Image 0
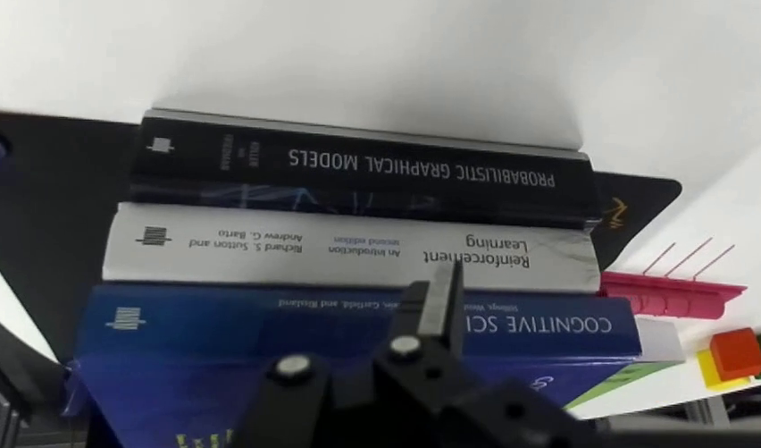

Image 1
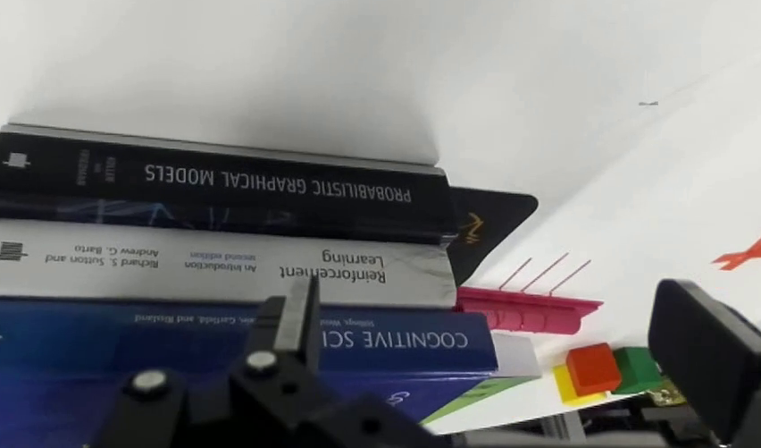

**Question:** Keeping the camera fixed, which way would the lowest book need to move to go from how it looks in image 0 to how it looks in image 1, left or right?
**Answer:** left

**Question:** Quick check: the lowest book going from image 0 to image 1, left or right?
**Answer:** left

